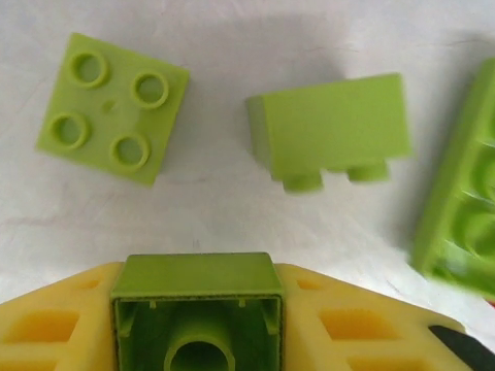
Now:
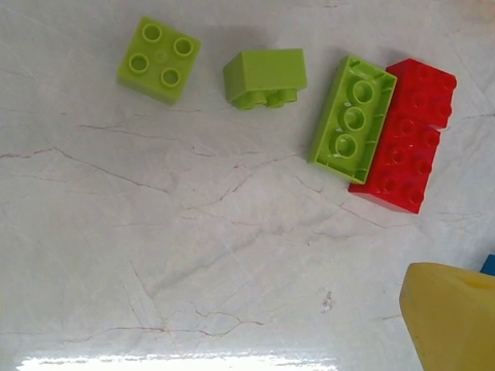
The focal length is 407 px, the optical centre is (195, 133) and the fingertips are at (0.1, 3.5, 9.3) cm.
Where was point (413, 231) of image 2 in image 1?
out of view
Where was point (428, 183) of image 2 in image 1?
out of view
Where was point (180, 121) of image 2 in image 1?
[173, 200]
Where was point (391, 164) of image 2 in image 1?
out of view
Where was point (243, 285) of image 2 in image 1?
out of view
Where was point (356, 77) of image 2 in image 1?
out of view
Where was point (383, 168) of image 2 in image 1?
out of view
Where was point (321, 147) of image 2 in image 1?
[436, 242]
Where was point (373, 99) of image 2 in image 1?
out of view
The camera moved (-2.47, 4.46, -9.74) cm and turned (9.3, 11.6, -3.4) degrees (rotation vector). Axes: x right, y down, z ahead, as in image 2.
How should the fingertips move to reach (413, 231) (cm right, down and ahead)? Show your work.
Match in image 1: out of view, so can't triangulate
Estimated depth ≈ 23.2 cm
Right of the camera ≈ 12.6 cm
Down from the camera ≈ 5.7 cm
From the fingertips = (right, down, depth) - fingertips = (12.6, 5.7, 23.2) - (0.1, 3.5, 9.3) = (12.5, 2.2, 13.9) cm
Would closing now pinch that exact spot? no
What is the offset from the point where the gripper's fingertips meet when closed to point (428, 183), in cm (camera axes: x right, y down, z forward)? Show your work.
Match in image 1: out of view, so can't triangulate
Estimated depth ≈ 23.7 cm
Right of the camera ≈ 13.8 cm
Down from the camera ≈ 3.0 cm
From the fingertips = (right, down, depth) - fingertips = (13.8, 3.0, 23.7) - (0.1, 3.5, 9.3) = (13.7, -0.5, 14.4) cm
Would closing now pinch that exact spot? no
